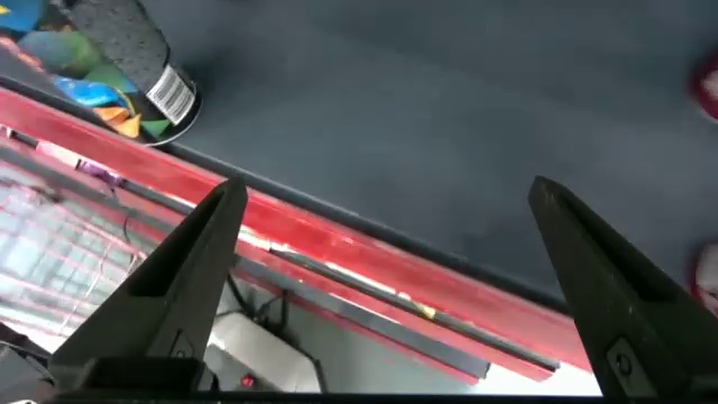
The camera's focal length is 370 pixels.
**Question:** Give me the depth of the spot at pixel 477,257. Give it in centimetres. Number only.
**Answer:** 22.0

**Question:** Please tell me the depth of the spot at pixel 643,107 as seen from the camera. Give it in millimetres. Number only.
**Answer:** 250

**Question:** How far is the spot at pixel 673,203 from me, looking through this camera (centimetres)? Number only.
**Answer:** 22.5

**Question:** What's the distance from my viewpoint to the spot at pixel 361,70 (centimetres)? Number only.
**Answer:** 27.5

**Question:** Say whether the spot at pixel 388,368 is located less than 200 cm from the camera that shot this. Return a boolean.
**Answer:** true

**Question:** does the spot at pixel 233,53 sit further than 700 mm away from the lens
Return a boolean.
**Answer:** false

